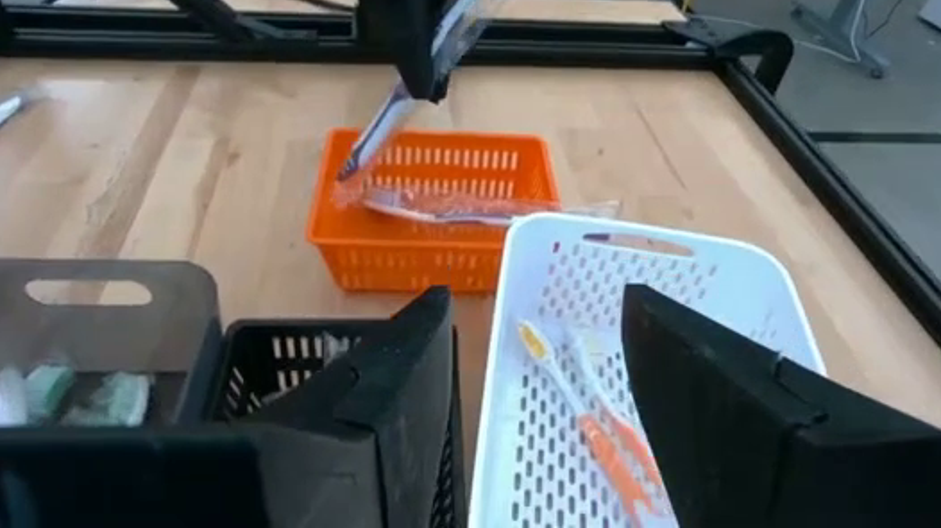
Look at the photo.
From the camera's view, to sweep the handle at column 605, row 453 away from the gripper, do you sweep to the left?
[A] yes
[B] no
[B]
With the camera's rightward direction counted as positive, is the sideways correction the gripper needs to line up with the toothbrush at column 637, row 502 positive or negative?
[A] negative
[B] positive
[B]
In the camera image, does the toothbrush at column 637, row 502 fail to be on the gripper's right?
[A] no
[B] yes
[A]
